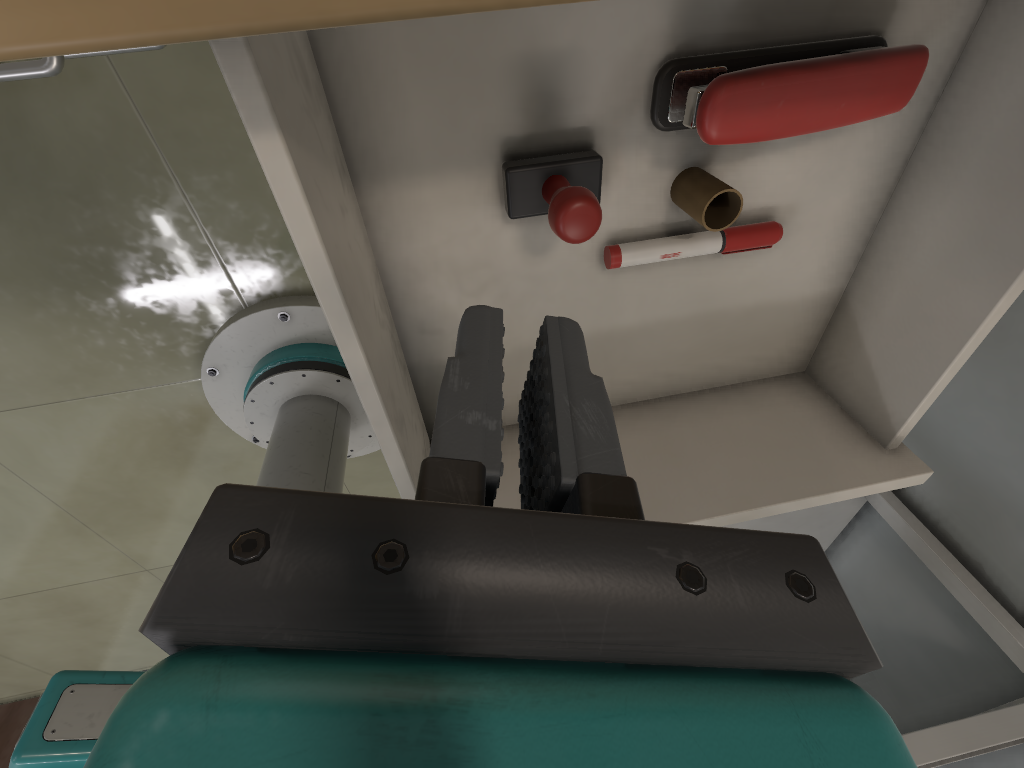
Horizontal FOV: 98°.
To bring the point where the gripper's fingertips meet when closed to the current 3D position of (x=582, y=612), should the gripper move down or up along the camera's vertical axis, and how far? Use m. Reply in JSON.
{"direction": "down", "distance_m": 0.037}

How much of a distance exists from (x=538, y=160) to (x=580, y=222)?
66 millimetres

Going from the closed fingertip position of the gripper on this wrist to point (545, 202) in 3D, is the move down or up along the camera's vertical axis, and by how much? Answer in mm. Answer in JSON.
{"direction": "up", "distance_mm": 110}

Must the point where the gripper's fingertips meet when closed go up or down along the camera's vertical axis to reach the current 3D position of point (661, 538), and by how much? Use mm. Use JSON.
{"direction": "down", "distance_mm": 30}

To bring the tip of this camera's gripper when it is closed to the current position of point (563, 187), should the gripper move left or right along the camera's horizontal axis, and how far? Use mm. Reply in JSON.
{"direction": "right", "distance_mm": 30}

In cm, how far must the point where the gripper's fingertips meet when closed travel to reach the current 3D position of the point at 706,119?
19.8

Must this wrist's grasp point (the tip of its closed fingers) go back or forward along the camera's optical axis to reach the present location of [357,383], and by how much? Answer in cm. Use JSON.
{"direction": "forward", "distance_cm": 10.9}

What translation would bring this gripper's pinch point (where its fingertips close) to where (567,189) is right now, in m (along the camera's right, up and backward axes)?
(0.030, 0.099, -0.109)

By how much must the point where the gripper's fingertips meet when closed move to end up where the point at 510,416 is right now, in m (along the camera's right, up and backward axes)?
(-0.001, -0.038, -0.307)

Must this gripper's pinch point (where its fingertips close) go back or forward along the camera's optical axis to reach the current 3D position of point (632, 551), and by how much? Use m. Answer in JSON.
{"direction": "back", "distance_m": 0.065}

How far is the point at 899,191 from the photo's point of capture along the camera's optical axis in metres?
0.342

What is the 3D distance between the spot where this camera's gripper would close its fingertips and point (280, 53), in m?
0.160

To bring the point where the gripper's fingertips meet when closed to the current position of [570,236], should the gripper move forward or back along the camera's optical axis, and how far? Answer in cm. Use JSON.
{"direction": "forward", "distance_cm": 11.3}

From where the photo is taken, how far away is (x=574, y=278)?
1.143 ft

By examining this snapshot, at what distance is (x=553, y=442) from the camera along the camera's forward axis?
92 mm

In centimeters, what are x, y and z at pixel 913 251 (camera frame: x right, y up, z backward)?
(30.6, 10.1, -33.9)

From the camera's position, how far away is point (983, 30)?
0.902 ft

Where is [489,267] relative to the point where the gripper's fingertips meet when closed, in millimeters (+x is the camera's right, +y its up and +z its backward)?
(-17, 80, -198)
